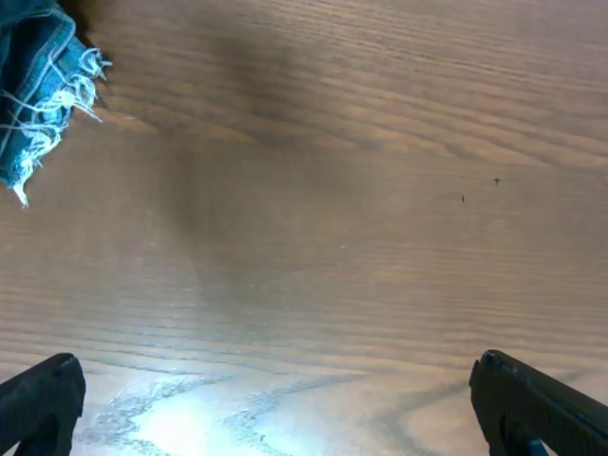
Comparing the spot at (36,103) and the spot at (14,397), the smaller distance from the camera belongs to the spot at (14,397).
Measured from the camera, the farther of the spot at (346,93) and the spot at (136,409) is the spot at (346,93).
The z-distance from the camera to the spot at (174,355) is 11 inches.
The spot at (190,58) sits 13 inches from the camera.
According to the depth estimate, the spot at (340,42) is 14 inches from the camera.
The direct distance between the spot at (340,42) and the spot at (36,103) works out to 9 inches.
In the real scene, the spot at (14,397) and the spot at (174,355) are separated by 9 inches, point to point.
